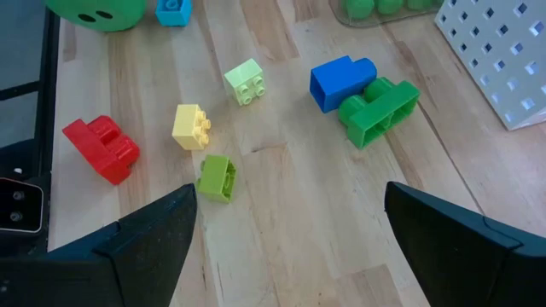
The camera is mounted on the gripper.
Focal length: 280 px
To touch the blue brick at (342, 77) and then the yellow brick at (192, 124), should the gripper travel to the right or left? Left
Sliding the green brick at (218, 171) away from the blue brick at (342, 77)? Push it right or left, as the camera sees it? Left
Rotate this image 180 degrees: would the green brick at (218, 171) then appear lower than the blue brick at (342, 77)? No
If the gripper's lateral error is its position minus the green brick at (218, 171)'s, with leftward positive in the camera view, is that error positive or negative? Negative
